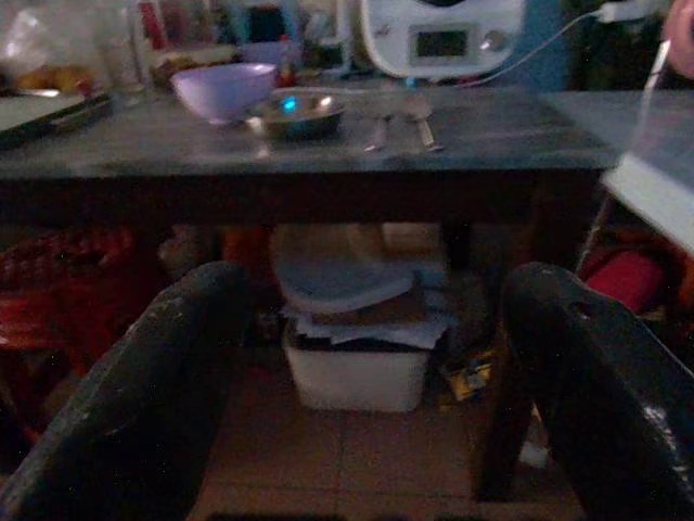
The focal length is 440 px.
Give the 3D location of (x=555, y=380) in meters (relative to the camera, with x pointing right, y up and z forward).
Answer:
(0.036, -0.021, 0.077)

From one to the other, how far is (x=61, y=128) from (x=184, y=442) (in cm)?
68.8

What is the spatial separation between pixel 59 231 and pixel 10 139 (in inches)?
14.41

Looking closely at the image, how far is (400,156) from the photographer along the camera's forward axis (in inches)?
18.02

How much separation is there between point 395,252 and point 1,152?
71.3cm

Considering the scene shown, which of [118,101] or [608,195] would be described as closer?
[608,195]

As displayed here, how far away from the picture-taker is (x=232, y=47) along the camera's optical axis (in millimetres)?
860

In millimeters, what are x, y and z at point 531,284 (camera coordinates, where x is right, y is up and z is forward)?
(37, -5, 89)

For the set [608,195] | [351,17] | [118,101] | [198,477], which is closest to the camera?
[198,477]

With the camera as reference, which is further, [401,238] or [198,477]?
[401,238]

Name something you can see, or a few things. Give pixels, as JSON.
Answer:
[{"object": "metal dish", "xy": [296, 111]}]

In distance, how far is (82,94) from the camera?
728 mm

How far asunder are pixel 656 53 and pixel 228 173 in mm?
798

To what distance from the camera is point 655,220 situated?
0.399m

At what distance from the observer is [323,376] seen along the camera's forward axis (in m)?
0.995

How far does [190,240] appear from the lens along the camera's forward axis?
94.1cm

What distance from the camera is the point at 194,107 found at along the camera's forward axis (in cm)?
58.6

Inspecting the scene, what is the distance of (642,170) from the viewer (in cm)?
40.9
